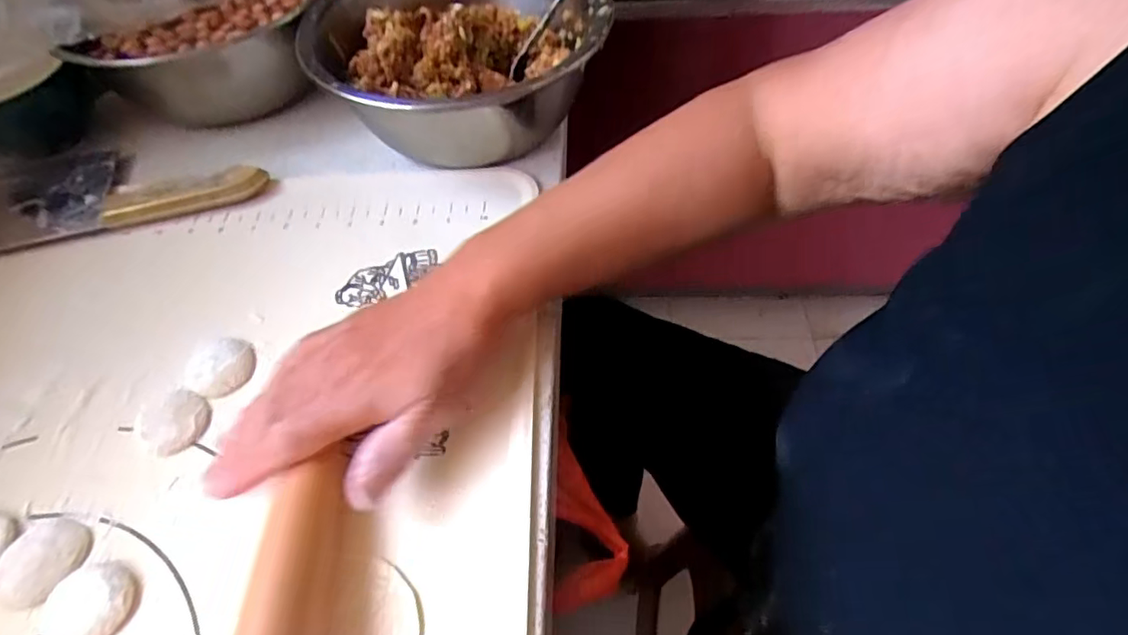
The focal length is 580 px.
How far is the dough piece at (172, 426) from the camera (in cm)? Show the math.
Edges: (144, 443), (204, 397)
Physical size ≈ 4.2 cm
Size in the image = sqrt((204 - 144)^2 + (443 - 397)^2) = 76 px
Depth = focal length * physical size / size in the image = 580 * 4.2 / 76 = 32.1 cm
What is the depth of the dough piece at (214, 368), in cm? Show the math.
Edges: (184, 368), (255, 368)
Physical size ≈ 4.2 cm
Size in the image = 255 - 184 = 71 px
Depth = focal length * physical size / size in the image = 580 * 4.2 / 71 = 34.3 cm
